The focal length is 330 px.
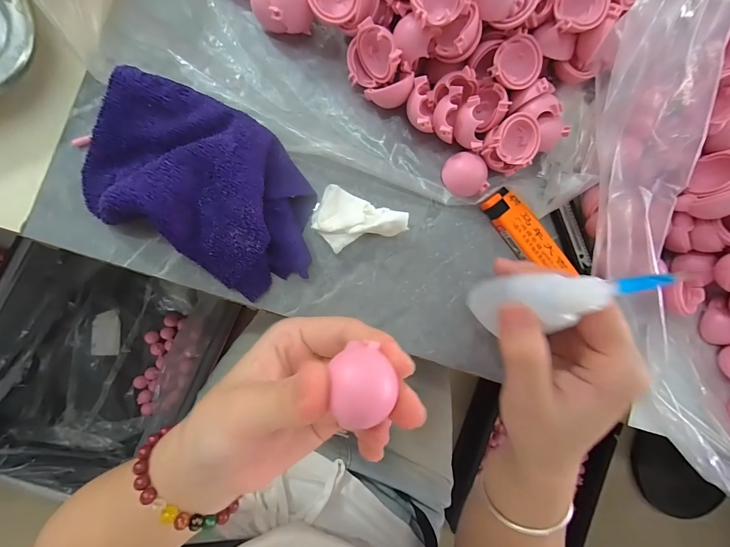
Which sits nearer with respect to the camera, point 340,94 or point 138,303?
point 340,94

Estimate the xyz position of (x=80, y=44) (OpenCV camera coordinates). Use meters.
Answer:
(-0.162, -0.130, 0.187)

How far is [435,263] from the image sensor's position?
223 mm

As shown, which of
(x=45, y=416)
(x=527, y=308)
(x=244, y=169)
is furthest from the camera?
(x=45, y=416)

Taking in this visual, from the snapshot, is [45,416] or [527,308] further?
[45,416]

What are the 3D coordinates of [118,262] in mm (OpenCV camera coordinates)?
(-148, -7, 197)

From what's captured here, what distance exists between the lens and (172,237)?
0.178 metres

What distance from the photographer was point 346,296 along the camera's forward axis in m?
0.214

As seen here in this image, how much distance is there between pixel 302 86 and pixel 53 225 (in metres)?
0.172

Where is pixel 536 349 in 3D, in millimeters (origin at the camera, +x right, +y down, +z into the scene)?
(82, 36, 157)

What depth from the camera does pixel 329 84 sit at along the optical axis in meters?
0.216

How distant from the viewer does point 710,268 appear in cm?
22.0

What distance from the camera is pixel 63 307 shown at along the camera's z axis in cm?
71.4

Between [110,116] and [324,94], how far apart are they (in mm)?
122

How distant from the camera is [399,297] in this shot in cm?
21.9

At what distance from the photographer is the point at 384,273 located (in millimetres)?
218

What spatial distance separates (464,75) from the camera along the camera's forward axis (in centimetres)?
19.7

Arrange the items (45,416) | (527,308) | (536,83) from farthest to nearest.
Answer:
(45,416)
(536,83)
(527,308)

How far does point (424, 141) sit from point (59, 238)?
23.4 cm

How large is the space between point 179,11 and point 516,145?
22.8cm

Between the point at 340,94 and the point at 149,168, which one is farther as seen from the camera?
the point at 340,94

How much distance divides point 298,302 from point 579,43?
235 mm

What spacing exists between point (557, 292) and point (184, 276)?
0.206 metres
